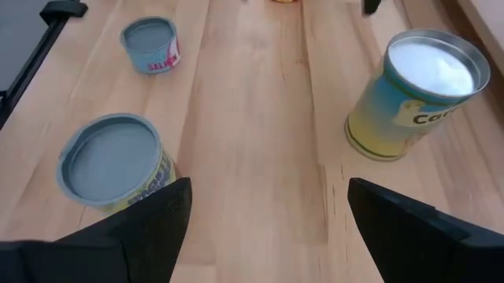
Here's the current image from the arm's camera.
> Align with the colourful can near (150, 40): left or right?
left
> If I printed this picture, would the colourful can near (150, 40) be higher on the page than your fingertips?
yes
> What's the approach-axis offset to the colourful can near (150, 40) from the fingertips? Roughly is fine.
22 cm
